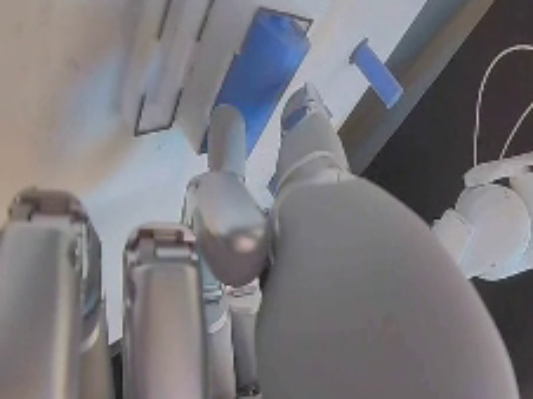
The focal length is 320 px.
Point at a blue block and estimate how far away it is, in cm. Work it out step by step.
Position in the image: (265, 69)
Endpoints: (232, 65), (284, 92)
Apparent span = √((284 − 232)² + (92 − 65)²) = 59 px
True span ≈ 2.4 cm
Distance from the camera = focal length × true span ÷ apparent span = 320 × 2.4 ÷ 59 = 13.0 cm
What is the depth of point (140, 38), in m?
0.099
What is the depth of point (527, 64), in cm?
54.7
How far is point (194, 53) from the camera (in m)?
0.112
